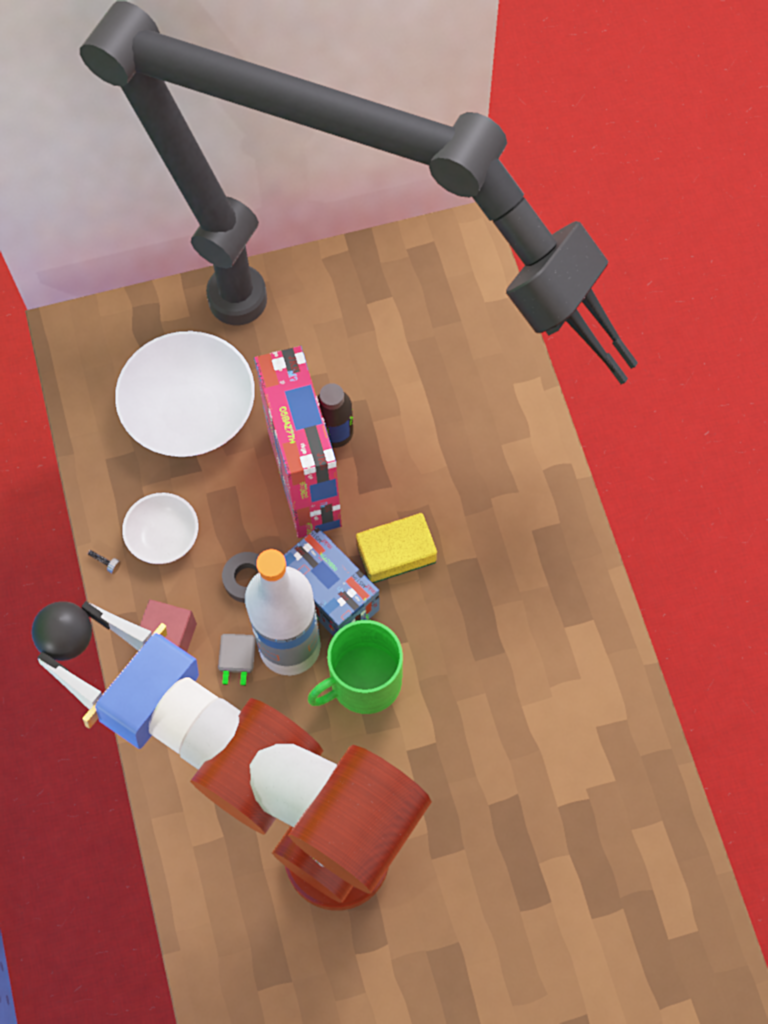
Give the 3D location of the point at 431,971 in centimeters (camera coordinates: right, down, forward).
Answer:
(5.4, 52.6, 172.6)

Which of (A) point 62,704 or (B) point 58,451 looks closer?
(B) point 58,451

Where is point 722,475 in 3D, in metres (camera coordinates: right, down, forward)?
(0.598, -0.064, 2.667)

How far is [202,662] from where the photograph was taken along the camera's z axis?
1.86 metres

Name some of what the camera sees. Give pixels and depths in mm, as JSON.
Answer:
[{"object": "charger", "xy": [236, 655], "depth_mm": 1854}, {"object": "box", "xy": [299, 440], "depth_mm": 1749}]

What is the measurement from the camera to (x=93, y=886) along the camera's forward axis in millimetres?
2410

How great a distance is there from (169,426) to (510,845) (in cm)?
69.4

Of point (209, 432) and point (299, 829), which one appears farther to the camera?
point (209, 432)

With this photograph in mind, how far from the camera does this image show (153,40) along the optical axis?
5.275ft

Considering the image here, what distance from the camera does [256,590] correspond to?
1.67 metres

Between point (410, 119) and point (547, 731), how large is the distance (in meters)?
0.74

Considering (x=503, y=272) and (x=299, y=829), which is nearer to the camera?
(x=299, y=829)

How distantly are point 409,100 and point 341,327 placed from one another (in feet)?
1.02

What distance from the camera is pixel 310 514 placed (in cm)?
186.3

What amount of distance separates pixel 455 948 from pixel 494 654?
1.165ft

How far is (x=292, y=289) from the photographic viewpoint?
2.06 m

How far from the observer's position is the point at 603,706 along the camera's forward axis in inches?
72.45

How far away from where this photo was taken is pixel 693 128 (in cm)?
294.1
